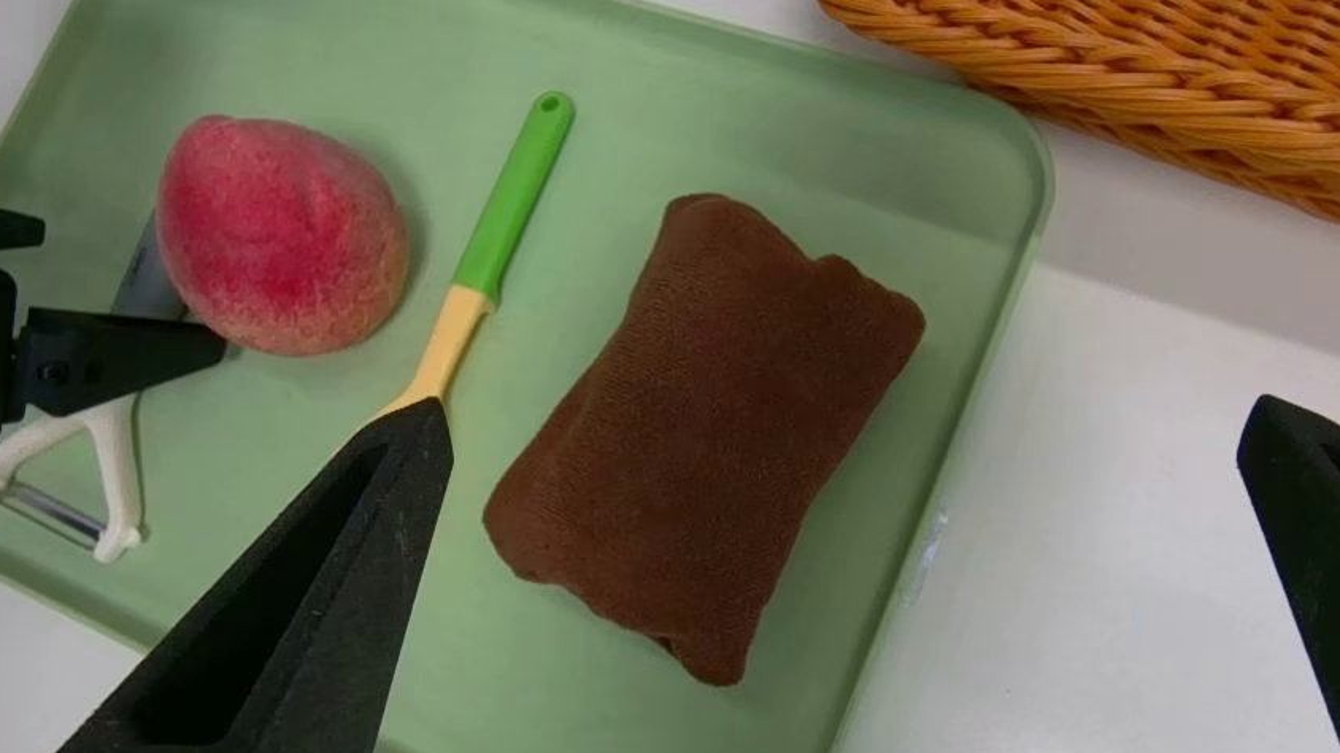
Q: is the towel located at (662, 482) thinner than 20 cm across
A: Yep
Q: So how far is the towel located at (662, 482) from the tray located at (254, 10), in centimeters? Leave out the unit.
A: 29
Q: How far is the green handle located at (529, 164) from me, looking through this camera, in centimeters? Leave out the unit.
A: 35
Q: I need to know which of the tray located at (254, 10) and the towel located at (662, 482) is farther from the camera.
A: tray
